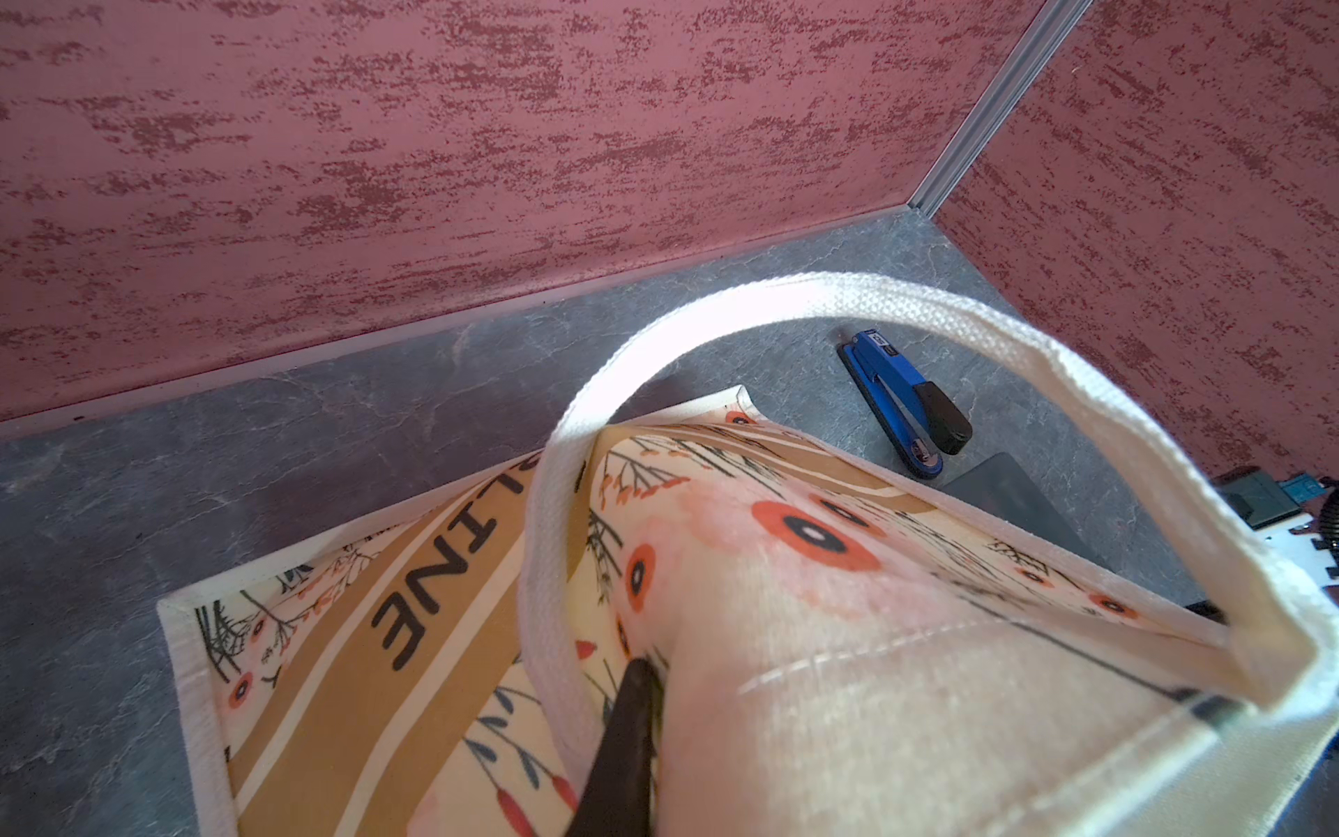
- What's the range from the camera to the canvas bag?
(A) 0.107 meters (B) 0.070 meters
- (B)
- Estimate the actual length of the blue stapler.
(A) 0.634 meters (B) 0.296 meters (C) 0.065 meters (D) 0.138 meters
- (D)
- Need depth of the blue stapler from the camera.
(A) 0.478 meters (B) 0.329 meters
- (A)
